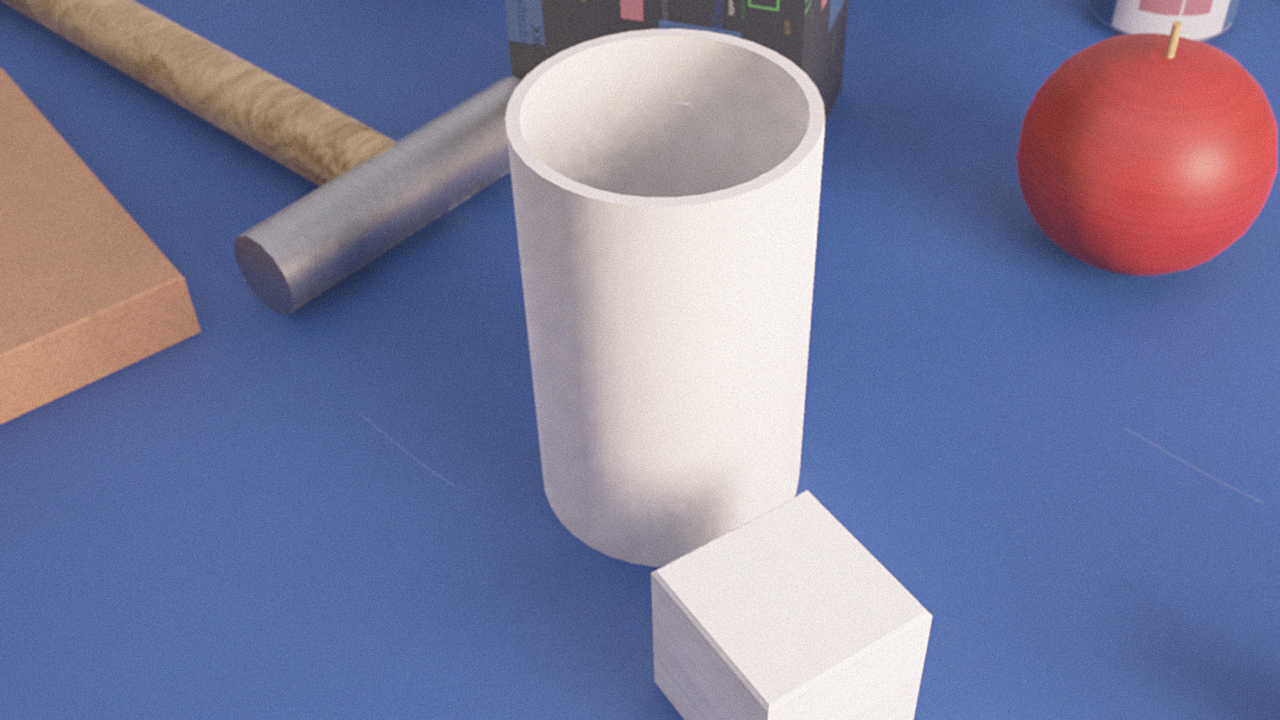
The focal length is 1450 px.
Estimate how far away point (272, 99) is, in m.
0.47
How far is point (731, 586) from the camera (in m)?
0.30
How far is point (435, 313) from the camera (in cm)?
43.2
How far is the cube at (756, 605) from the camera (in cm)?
30.3
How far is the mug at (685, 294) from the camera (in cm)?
32.2
